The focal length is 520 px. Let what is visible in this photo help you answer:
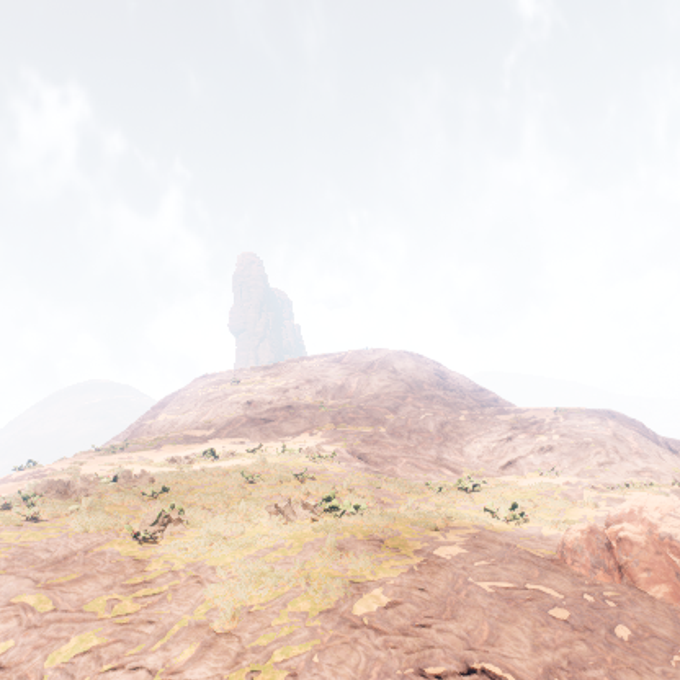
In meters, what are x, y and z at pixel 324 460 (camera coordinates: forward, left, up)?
(20.80, 0.56, -5.00)

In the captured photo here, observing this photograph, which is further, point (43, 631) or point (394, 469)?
point (394, 469)

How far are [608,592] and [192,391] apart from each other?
154 feet

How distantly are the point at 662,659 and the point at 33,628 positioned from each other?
9.72 meters

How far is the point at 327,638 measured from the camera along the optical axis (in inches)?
279

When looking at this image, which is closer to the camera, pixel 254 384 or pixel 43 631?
pixel 43 631

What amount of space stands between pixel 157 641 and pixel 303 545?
3326mm

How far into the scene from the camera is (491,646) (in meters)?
7.17

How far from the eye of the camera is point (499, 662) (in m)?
6.83

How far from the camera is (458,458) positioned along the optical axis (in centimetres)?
3005

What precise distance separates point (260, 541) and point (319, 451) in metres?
14.0

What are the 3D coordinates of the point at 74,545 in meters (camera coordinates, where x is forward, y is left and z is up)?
(10.35, 5.11, -4.08)

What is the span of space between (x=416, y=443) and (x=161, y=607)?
952 inches

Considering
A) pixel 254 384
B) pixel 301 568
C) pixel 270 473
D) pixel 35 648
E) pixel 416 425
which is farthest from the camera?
pixel 254 384

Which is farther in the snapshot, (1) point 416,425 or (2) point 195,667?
(1) point 416,425

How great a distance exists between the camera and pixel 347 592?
816 centimetres

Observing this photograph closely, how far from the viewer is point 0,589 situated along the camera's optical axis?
8.58m

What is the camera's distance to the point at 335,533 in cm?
1063

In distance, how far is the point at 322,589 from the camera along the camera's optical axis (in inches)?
325

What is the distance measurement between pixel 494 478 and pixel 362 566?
1909cm

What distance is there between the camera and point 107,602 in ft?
27.6

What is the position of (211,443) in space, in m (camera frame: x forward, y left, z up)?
(30.41, 7.24, -6.23)

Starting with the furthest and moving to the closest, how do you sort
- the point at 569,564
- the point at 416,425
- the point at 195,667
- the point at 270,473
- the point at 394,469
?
the point at 416,425 → the point at 394,469 → the point at 270,473 → the point at 569,564 → the point at 195,667
